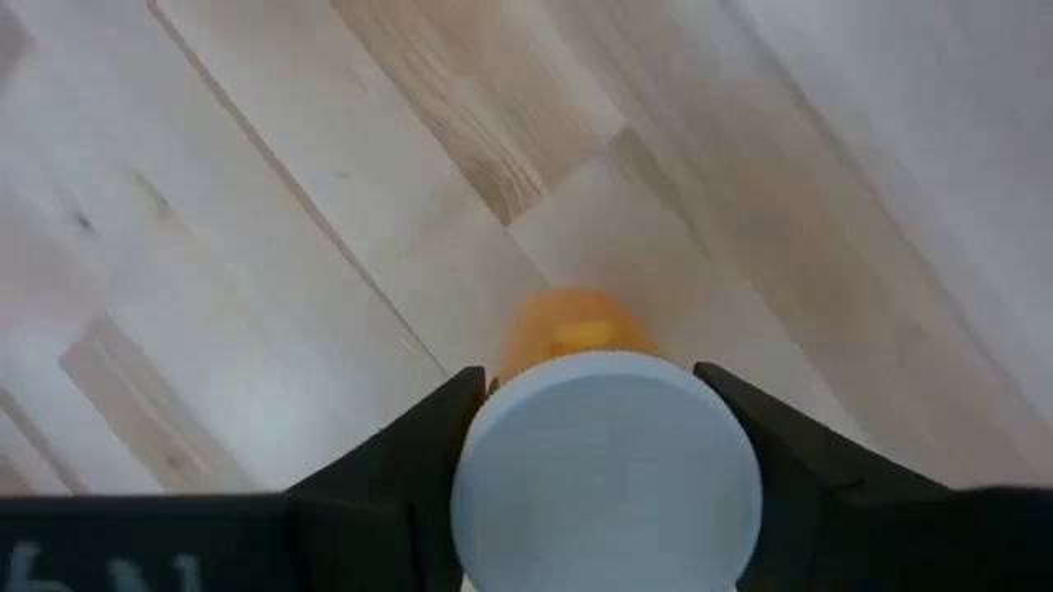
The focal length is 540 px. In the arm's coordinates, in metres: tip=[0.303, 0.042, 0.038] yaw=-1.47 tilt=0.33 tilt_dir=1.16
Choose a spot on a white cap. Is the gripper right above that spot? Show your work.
White cap: pixel (607, 477)
Where the gripper would land: (583, 389)
Offset right in the picture ≈ 0.010 m
Offset up in the picture ≈ 0.003 m
Picture right, in the arm's axes = (cos(yaw), sin(yaw)) = (cos(-1.47), sin(-1.47)) = (0.101, -0.995)
Picture up, in the arm's axes = (-sin(yaw), cos(yaw)) = (0.995, 0.101)
Move = offset right * picture right + offset up * picture up = 0.010 * (0.101, -0.995) + 0.003 * (0.995, 0.101) = (0.004, -0.010) m
Target = tip + move = (0.303, 0.042) + (0.004, -0.010) = (0.307, 0.032) m
Distance to move = sqrt(0.004^2 + (-0.010)^2) = 0.011 m
Lined up (within 0.02 m)? 0.011 < 0.02, so yes
